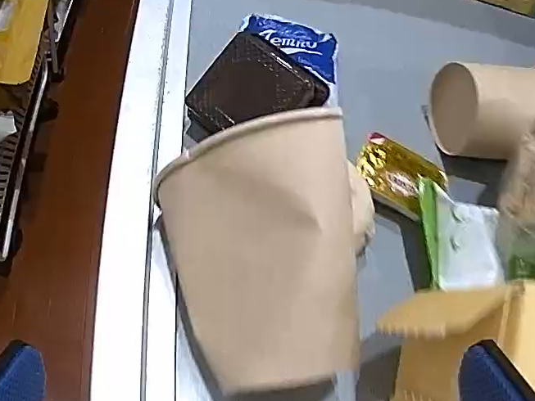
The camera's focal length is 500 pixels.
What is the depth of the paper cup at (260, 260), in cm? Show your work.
Actual size ~ 8.9 cm
Opposite edges: (245, 123), (276, 389)
Size in pixels = sqrt((276 - 245)**2 + (389 - 123)**2) = 268 px
Depth = focal length * actual size / size in pixels = 500 * 8.9 / 268 = 16.6 cm
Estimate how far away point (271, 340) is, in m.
0.159
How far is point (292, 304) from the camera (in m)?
0.158
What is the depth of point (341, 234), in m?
0.161
